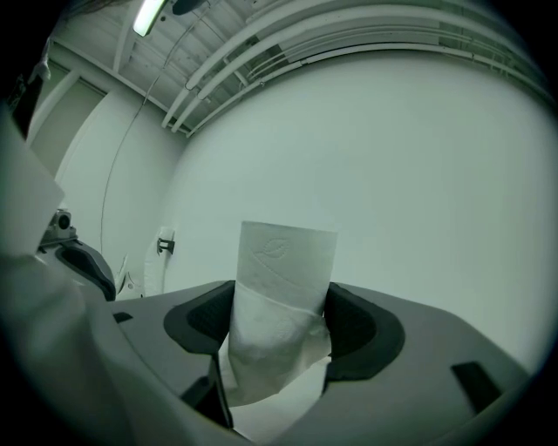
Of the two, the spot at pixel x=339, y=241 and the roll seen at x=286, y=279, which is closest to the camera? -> Of the roll seen at x=286, y=279 and the spot at pixel x=339, y=241, the one nearer the lens is the roll seen at x=286, y=279.
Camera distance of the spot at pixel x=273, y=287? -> The spot at pixel x=273, y=287 sits 6.8 cm from the camera.
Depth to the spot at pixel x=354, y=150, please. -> Along the camera's viewing axis, the spot at pixel x=354, y=150 is 36.6 cm out.
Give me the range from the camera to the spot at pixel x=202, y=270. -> The spot at pixel x=202, y=270 is at a depth of 57.2 cm.
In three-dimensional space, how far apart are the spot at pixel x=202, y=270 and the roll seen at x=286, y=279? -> The segment joining the spot at pixel x=202, y=270 and the roll seen at x=286, y=279 has a length of 66.5 cm.
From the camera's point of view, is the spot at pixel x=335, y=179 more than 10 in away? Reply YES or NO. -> YES
